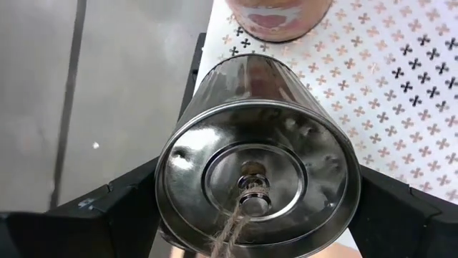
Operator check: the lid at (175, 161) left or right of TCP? The answer is left.
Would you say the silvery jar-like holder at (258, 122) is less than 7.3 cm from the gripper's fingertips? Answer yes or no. yes
